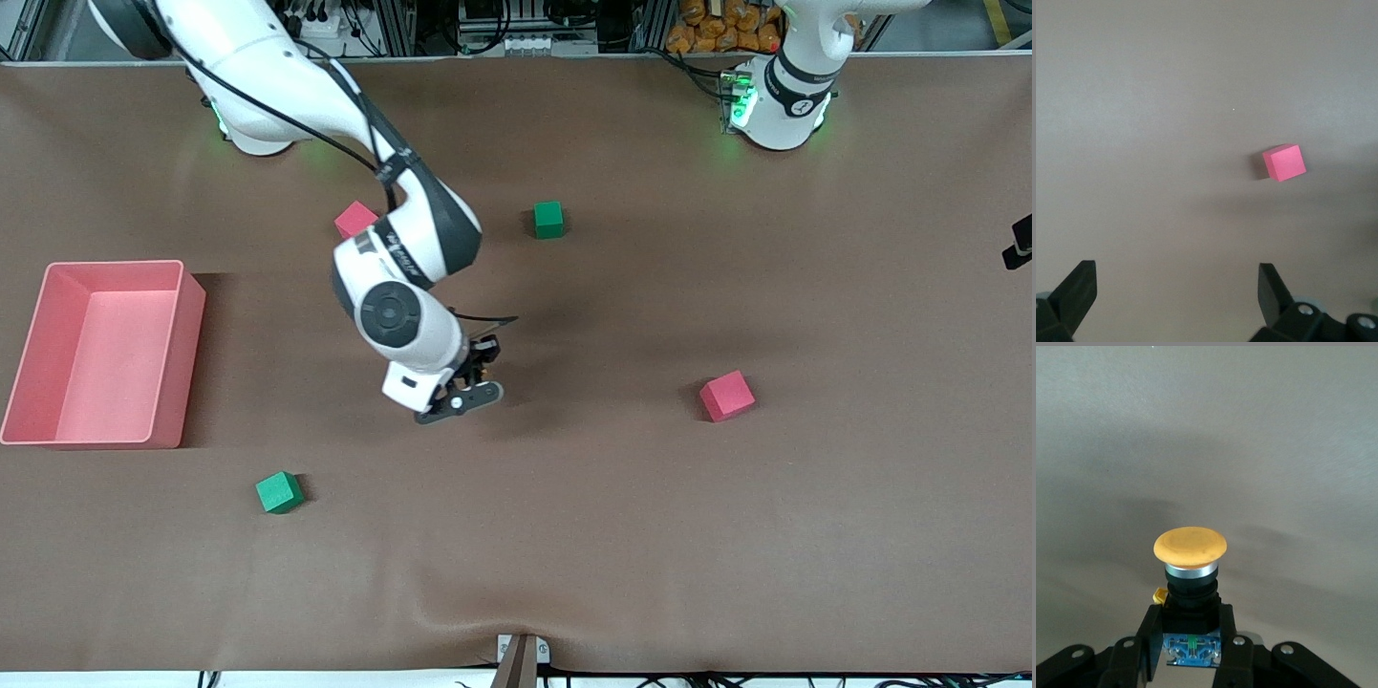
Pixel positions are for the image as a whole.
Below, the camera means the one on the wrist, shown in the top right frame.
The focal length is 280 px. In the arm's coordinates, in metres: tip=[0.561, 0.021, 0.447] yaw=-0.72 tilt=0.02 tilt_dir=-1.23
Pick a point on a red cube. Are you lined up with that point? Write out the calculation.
Red cube: pixel (1283, 163)
Where the gripper would land: (1186, 181)
Error right in the image ≈ 0.198 m
Error up in the image ≈ 0.040 m
Image right, in the arm's axes = (cos(yaw), sin(yaw)) = (cos(-0.72), sin(-0.72)) = (0.752, -0.659)
Image up, in the arm's axes = (-sin(yaw), cos(yaw)) = (0.659, 0.752)
Move = error right × image right + error up × image up = 0.198 × (0.752, -0.659) + 0.040 × (0.659, 0.752) = (0.175, -0.100) m
Goal = tip + move = (0.561, 0.021) + (0.175, -0.100) = (0.736, -0.079) m
Length of the move = √(0.175² + (-0.100)²) = 0.202 m
Lined up (within 0.02 m)? 0.202 ≥ 0.02, so no
